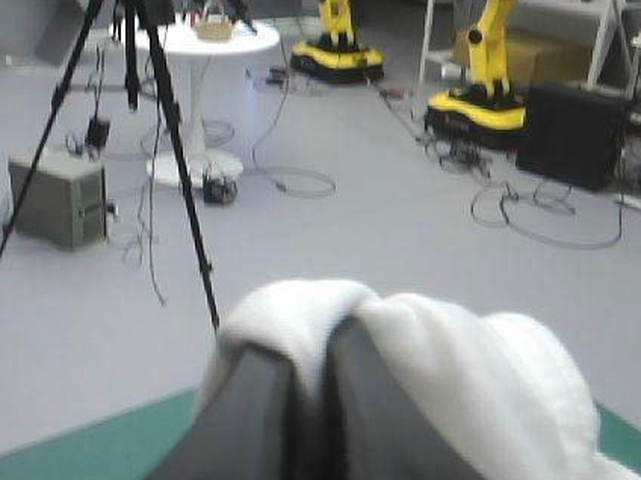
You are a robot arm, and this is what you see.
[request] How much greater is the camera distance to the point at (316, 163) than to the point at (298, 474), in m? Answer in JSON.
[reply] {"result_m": 3.74}
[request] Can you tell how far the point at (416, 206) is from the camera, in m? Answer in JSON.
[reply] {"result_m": 3.46}
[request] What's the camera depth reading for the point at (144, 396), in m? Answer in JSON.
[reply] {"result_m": 2.25}
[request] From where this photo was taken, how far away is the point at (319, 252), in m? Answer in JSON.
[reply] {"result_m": 3.01}
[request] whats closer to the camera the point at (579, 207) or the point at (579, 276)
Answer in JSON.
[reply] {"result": "point at (579, 276)"}
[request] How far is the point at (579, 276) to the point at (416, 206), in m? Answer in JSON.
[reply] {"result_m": 0.81}
